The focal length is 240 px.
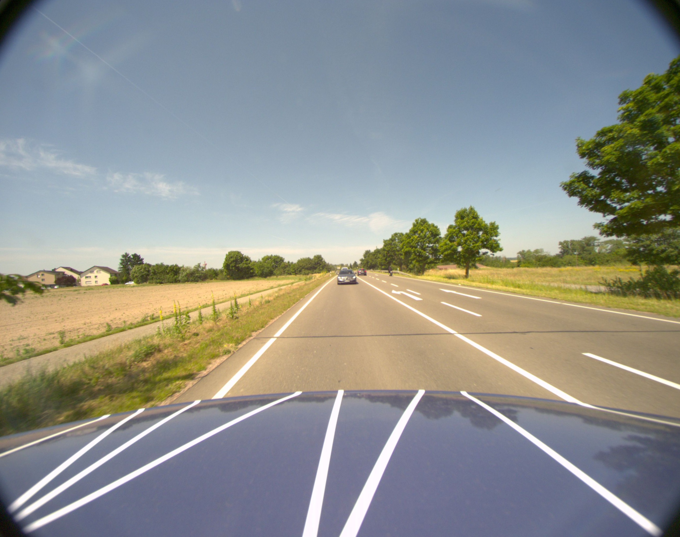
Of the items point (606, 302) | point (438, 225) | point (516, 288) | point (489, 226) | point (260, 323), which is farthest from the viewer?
point (438, 225)

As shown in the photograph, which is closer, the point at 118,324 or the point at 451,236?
the point at 118,324

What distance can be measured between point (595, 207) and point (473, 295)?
6301mm

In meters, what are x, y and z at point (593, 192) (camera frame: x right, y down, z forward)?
(11.43, -3.59, 10.84)

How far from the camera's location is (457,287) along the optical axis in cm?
1748

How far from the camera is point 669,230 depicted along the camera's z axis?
29.7ft

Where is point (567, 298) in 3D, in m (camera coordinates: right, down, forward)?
(9.81, 1.19, 10.37)

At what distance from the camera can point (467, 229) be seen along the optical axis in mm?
25827

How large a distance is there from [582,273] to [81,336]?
42.4m

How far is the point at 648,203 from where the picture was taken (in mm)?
7905

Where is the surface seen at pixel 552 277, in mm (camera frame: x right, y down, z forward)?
(23296, 678, 26346)

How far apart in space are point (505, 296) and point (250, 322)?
1194cm

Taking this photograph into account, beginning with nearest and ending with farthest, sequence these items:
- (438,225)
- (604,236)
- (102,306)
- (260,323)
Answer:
(260,323), (604,236), (102,306), (438,225)

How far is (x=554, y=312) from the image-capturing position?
7.88 metres

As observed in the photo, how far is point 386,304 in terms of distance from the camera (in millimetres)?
10472

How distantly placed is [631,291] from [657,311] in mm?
3034

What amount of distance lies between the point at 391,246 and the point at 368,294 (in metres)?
42.3

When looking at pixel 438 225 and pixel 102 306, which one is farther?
pixel 438 225

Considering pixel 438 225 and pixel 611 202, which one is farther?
pixel 438 225

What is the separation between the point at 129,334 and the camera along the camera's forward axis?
11734mm

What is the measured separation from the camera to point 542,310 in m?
8.26

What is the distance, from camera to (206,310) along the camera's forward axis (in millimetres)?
18526

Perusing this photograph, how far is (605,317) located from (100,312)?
31.7m
